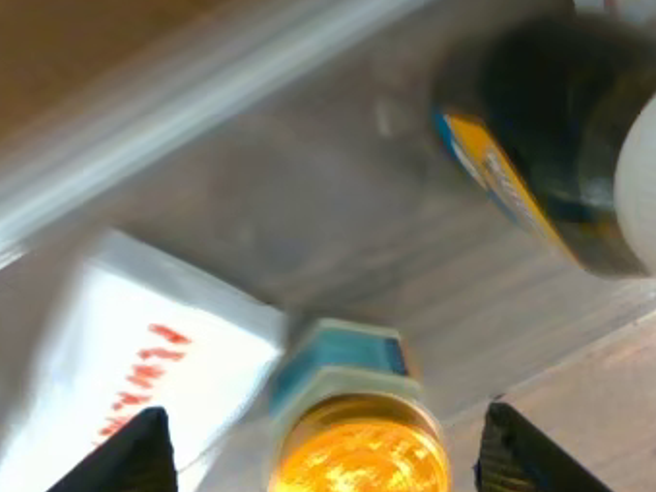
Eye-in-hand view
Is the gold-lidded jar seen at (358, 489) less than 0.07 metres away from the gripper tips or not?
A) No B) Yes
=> B
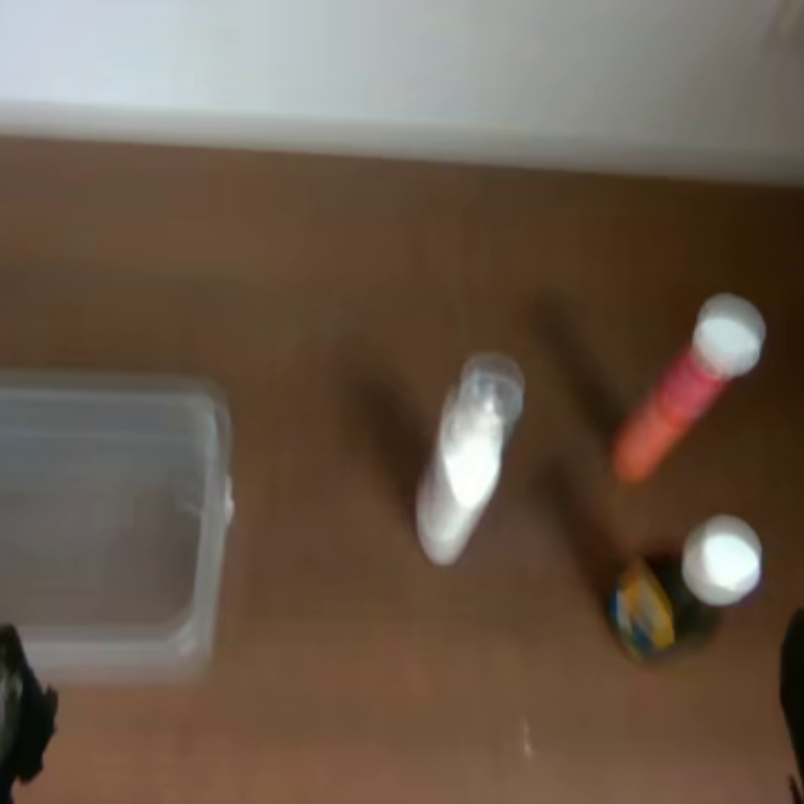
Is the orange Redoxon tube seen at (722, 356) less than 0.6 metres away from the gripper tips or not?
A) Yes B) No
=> A
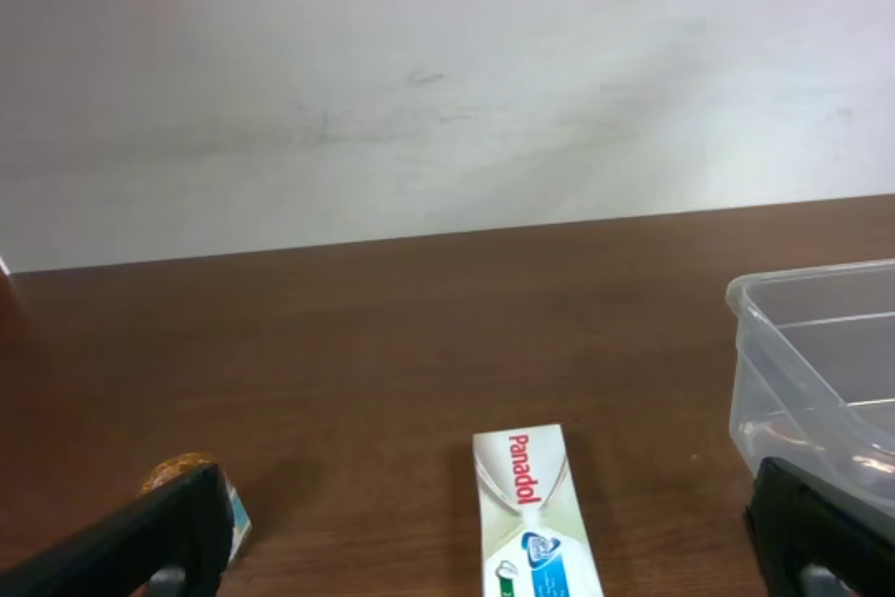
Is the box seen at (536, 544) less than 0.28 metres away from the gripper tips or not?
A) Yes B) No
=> A
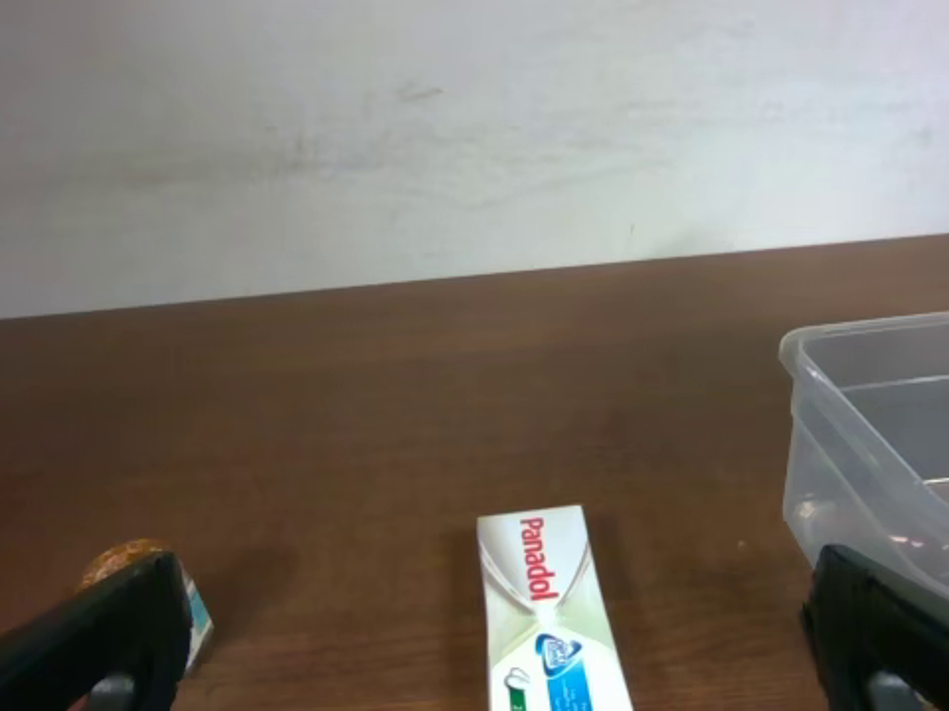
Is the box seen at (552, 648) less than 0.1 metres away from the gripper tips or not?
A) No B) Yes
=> A
